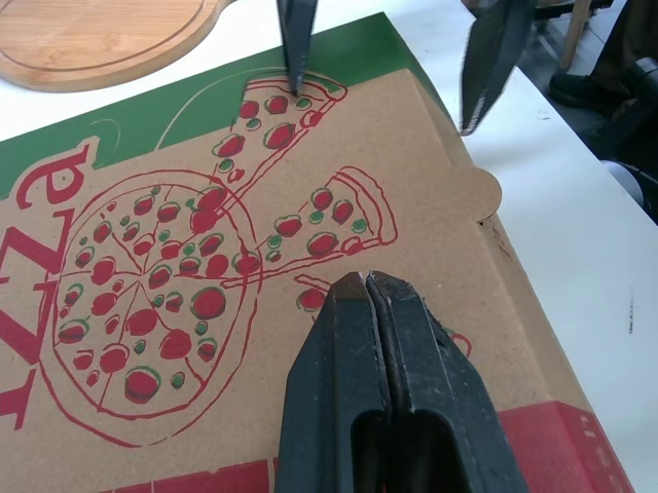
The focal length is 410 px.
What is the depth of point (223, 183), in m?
0.144
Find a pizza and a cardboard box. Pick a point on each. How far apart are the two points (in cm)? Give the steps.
Pizza: pixel (149, 334), depth ≈ 12.0 cm
Cardboard box: pixel (183, 220), depth ≈ 14.0 cm
Gap across the image ≈ 3.5 cm
Depth gap = 14.0 - 12.0 = 2.0 cm
Distance = √(gap across the image² + depth gap²) = √(3.5² + 2.0²) = 4.0 cm
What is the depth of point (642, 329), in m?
0.138
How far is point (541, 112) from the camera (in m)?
0.204
